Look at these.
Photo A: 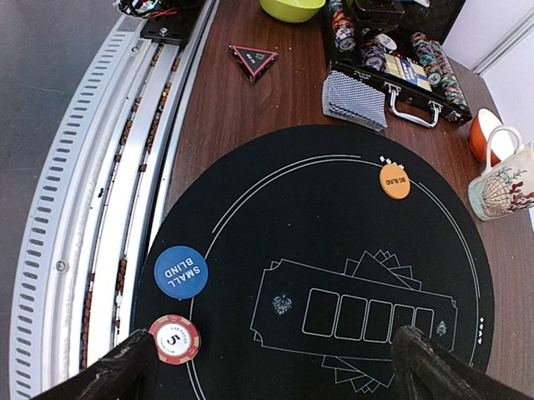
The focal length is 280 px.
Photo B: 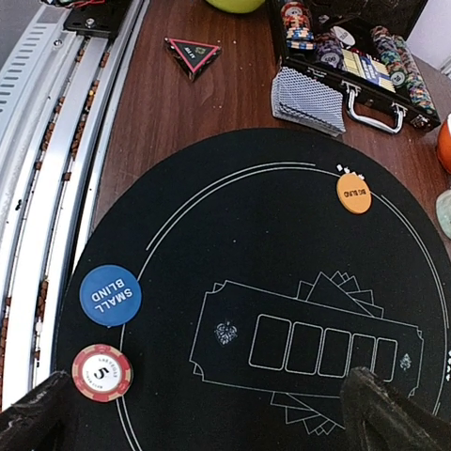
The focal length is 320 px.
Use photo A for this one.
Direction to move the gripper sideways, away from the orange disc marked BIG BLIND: left.
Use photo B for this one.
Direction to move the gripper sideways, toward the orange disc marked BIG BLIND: right.
